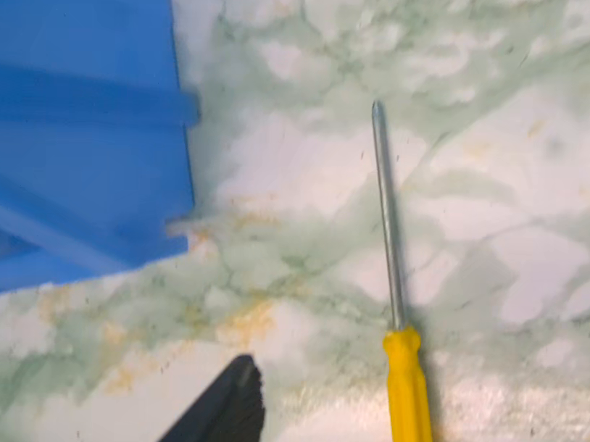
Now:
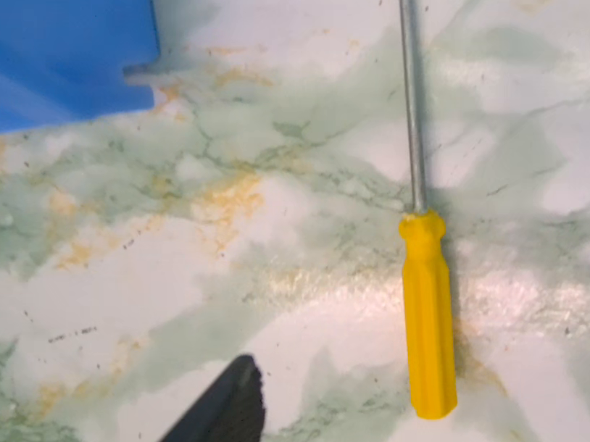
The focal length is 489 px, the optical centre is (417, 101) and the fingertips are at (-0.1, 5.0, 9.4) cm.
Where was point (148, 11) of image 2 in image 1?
[186, 171]
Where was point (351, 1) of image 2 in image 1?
[340, 155]
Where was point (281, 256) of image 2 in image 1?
[289, 372]
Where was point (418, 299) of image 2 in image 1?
[399, 405]
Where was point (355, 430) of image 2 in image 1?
out of view
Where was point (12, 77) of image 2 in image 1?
[86, 242]
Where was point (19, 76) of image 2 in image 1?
[91, 241]
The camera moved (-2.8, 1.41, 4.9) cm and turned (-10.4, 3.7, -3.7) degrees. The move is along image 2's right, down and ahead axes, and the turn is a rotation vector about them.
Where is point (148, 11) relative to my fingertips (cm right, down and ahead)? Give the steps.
In image 1: (186, 171)
Lens distortion: small, but non-square pixels can throw off triangulation
Depth ≈ 19.3 cm
Right of the camera ≈ -10.7 cm
Down from the camera ≈ -3.4 cm
From the fingertips = (right, down, depth) − fingertips = (-10.7, -3.4, 19.3) − (-0.1, 5.0, 9.4) = (-10.6, -8.4, 9.9) cm
Is that point where the fingertips would close? no
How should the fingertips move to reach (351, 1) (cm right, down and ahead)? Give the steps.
In image 1: (340, 155)
Lens distortion: small, but non-square pixels can throw off triangulation
Depth ≈ 18.6 cm
Right of the camera ≈ -2.5 cm
Down from the camera ≈ -3.6 cm
From the fingertips = (right, down, depth) − fingertips = (-2.5, -3.6, 18.6) − (-0.1, 5.0, 9.4) = (-2.4, -8.6, 9.2) cm
Is that point where the fingertips would close? no
